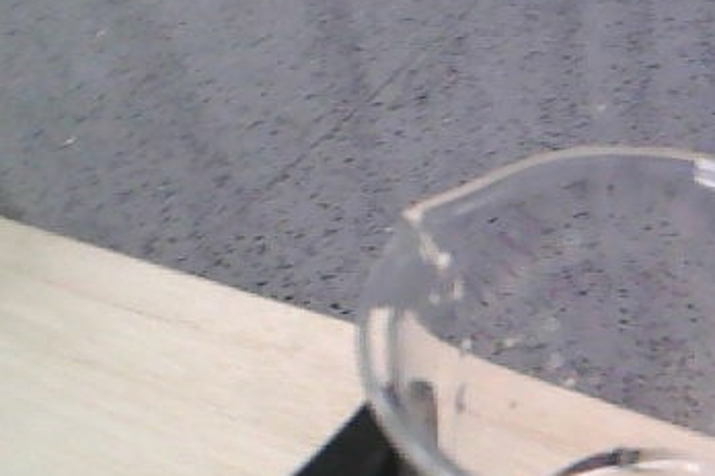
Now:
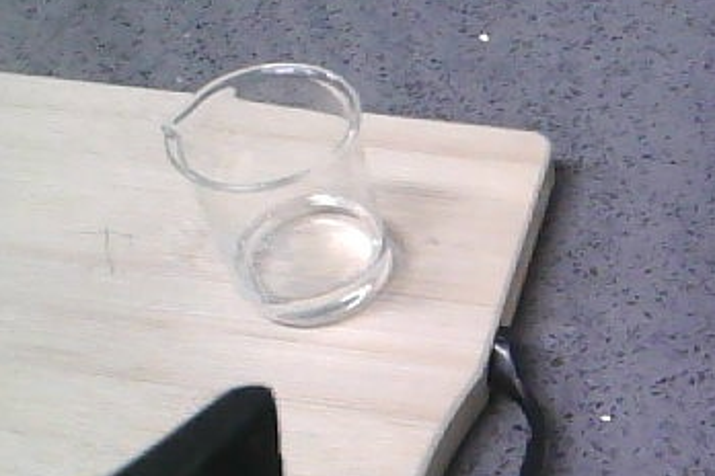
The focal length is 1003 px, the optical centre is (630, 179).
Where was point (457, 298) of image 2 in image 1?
out of view
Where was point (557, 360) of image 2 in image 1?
out of view
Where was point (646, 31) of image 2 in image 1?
out of view
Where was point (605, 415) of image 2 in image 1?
out of view
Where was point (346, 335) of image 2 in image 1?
out of view
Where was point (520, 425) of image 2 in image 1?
out of view
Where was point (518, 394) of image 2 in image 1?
out of view
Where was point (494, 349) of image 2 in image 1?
out of view
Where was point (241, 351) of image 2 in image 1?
out of view
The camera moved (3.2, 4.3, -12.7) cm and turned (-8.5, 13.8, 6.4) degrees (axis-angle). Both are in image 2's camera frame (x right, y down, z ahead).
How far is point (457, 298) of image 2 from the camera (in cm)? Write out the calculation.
In image 1: out of view, so can't triangulate
Estimated depth ≈ 29.7 cm
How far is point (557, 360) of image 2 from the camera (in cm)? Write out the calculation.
In image 1: out of view, so can't triangulate
Estimated depth ≈ 30.4 cm
